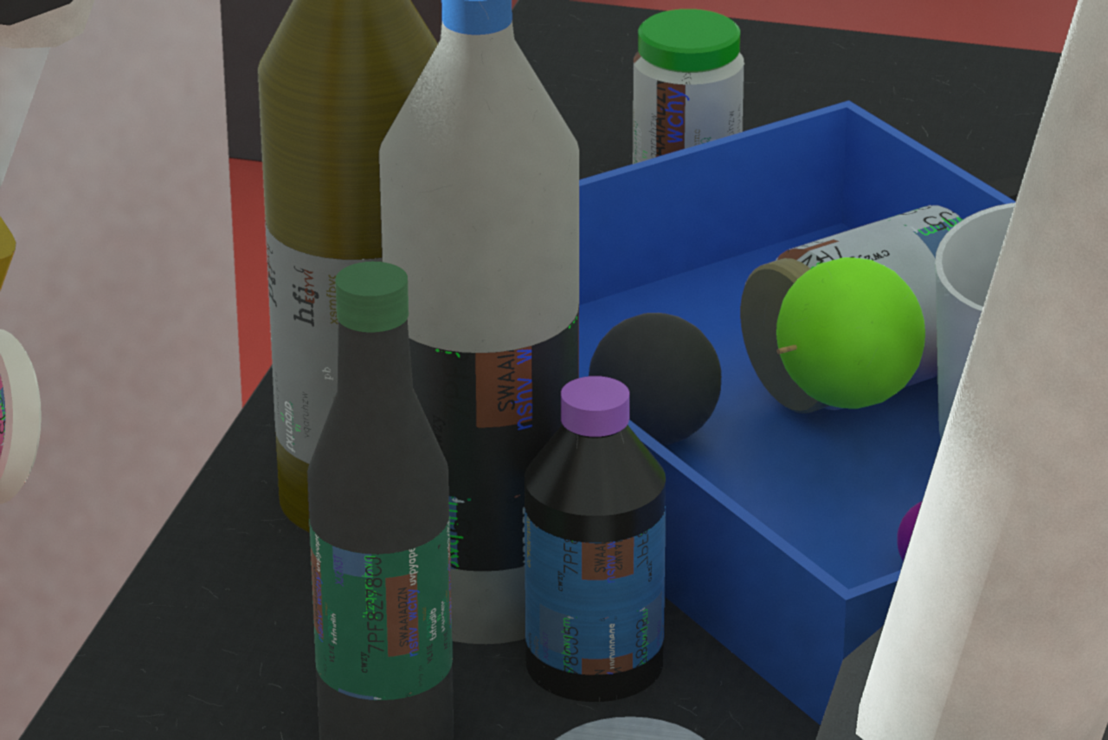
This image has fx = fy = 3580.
> what depth is the ball @ (662,373) at
Answer in a sentence.
The z-distance from the camera to the ball @ (662,373) is 1.8 m.
> Pixel (332,619) closer than the jar @ (686,81)? (yes/no)
Yes.
> Between pixel (661,210) and the bottle @ (595,551), which is nearer the lens? Answer in a sentence.
The bottle @ (595,551) and pixel (661,210) differ in depth, and the closer of them is the bottle @ (595,551).
